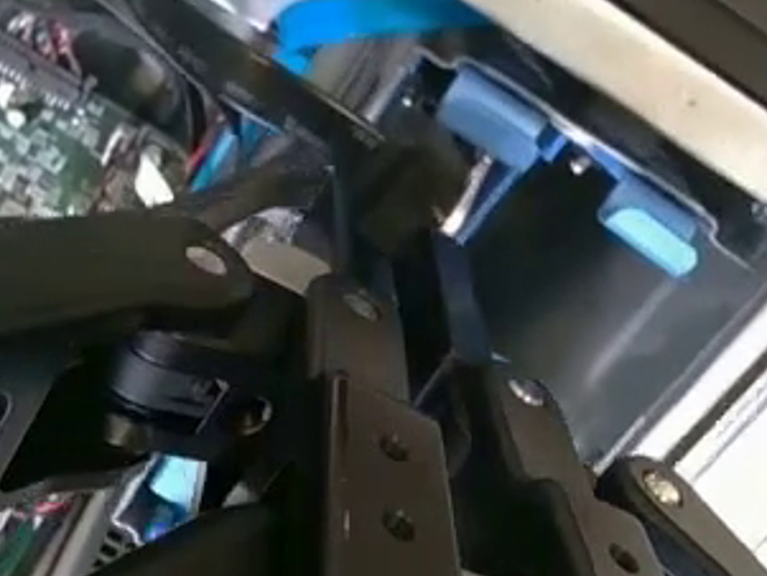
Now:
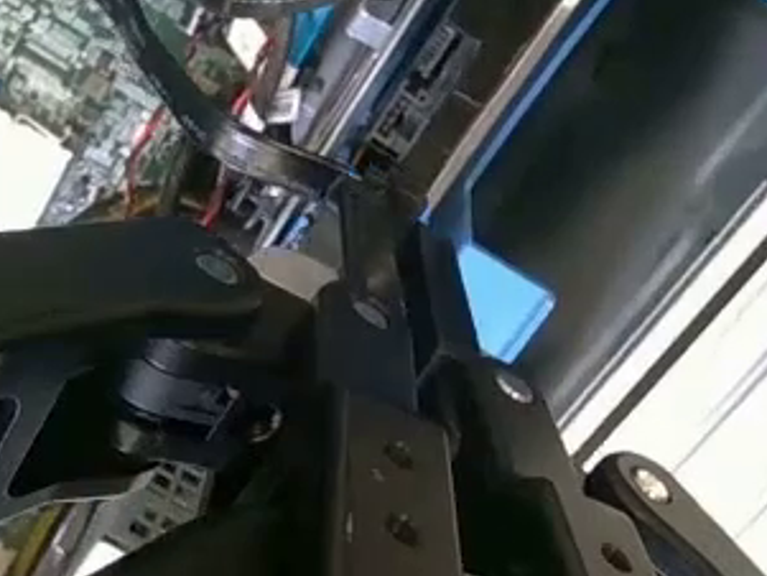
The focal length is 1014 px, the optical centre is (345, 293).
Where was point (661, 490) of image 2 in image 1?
on the gripper
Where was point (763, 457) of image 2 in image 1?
hidden
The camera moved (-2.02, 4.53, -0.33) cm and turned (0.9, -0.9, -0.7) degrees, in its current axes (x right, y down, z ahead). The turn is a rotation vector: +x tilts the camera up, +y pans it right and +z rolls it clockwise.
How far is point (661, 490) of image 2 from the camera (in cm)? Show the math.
Same point in image 1: it moves with the camera, so can't triangulate
Depth by eye ≈ 12.1 cm
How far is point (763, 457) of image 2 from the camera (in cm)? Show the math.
Same point in image 1: hidden, so can't triangulate
Depth by eye ≈ 38.1 cm
